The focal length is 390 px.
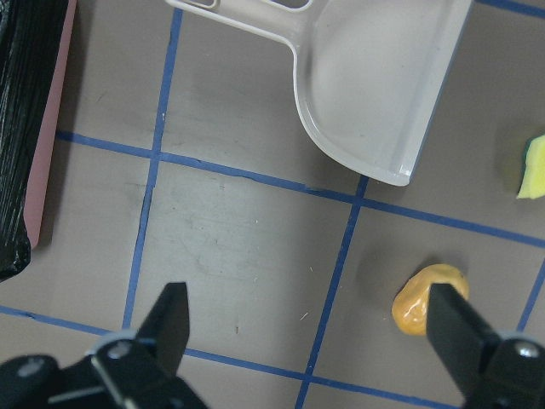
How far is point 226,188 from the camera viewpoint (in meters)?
0.452

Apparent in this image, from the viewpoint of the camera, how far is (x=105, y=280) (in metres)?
0.461

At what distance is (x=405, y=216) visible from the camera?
45.9cm

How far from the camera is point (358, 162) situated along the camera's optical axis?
430mm

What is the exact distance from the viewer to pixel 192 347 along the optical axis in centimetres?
47.4

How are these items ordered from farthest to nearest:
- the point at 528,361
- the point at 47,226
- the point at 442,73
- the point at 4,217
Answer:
the point at 47,226, the point at 442,73, the point at 4,217, the point at 528,361

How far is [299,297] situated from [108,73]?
0.333m

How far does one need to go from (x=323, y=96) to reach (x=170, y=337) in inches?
14.05

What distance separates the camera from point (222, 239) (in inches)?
18.09

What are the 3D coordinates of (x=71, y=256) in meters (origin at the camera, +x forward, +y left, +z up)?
(0.456, 0.237, -0.062)

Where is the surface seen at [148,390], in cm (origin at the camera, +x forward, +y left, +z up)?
(8.3, 2.7, -3.9)

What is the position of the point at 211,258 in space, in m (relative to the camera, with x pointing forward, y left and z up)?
(0.462, 0.076, -0.065)

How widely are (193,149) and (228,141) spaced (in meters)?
0.040

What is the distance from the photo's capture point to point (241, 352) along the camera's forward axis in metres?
0.478

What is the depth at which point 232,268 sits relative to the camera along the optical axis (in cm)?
46.5

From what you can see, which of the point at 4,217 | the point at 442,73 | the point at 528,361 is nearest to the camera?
the point at 528,361

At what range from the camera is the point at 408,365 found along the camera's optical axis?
0.488 meters

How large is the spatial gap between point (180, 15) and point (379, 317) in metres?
0.414

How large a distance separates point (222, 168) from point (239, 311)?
0.172m

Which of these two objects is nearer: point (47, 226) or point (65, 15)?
point (65, 15)

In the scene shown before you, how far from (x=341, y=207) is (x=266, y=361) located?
0.687 feet

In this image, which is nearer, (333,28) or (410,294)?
(333,28)
